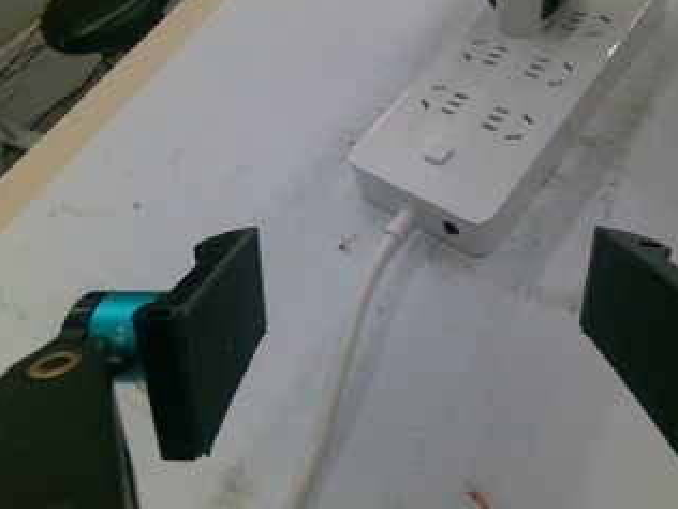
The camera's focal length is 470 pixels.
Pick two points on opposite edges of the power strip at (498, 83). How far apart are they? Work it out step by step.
Actual size ≈ 9.1 cm
Endpoints: (448, 45), (573, 139)
Size in pixels = √((573 − 448)² + (139 − 45)²) = 156 px
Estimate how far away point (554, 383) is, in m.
0.195
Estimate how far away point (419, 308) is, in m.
0.226
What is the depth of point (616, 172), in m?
0.240
